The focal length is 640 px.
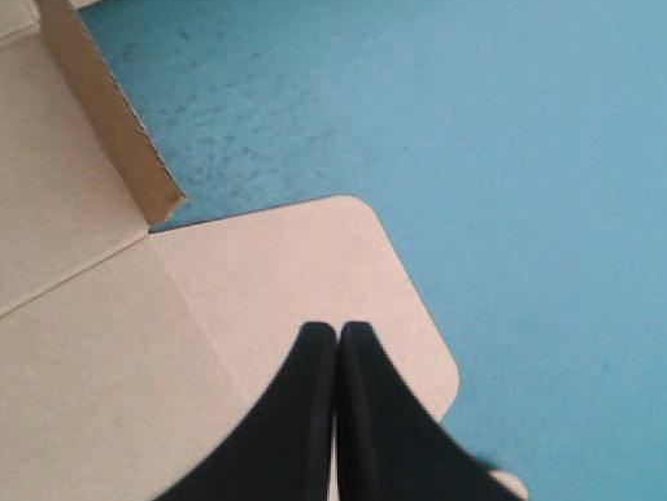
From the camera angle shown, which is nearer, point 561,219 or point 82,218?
point 82,218

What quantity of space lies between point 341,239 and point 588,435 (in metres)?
0.179

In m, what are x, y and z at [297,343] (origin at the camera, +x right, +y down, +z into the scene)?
(-0.006, 0.016, 0.109)

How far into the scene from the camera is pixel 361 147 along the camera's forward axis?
0.313 meters

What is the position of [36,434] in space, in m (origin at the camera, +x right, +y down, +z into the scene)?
(-0.125, 0.077, 0.279)

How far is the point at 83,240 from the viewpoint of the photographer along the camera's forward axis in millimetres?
278

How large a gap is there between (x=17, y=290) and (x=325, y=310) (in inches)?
5.33

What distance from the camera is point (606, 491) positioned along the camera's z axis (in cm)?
36.9

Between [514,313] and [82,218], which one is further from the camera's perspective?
[514,313]

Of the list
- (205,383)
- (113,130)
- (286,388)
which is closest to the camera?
(286,388)

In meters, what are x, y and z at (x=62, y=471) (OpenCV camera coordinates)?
(-0.115, 0.094, 0.283)

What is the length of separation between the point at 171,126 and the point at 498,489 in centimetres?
24.5

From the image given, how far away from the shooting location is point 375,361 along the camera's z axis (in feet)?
0.338

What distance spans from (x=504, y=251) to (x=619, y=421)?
0.120 m

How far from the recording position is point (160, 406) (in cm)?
29.3

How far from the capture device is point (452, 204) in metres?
0.330

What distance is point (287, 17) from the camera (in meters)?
0.297

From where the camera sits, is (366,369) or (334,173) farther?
(334,173)

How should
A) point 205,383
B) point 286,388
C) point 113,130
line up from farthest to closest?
point 205,383 > point 113,130 > point 286,388

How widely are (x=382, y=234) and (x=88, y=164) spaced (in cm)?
14.0

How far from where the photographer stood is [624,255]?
0.365 meters

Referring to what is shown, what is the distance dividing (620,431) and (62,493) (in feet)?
0.945

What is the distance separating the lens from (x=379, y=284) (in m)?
0.321
